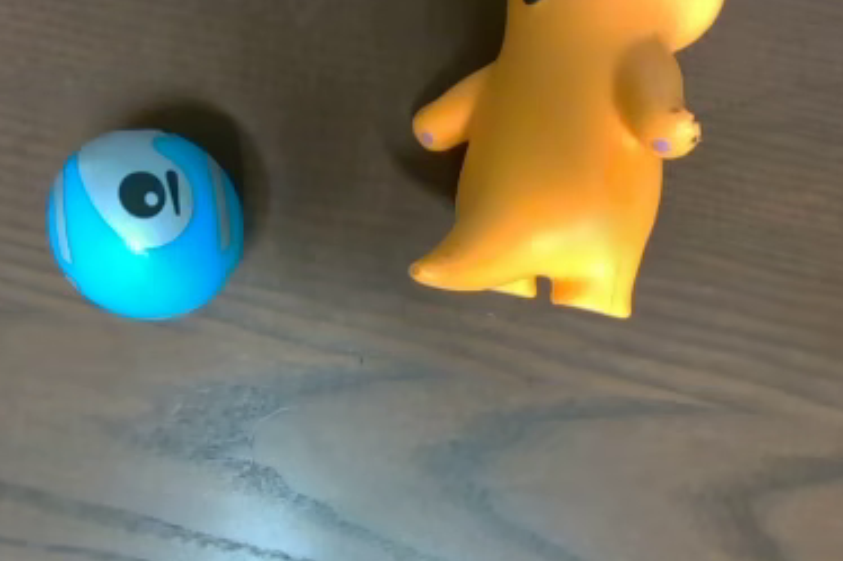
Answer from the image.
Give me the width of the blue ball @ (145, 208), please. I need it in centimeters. 5.6 cm
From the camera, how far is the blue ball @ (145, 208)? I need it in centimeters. 20.5 cm
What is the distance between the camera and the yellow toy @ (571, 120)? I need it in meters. 0.206 m
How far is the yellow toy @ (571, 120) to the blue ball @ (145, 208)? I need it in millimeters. 122 mm
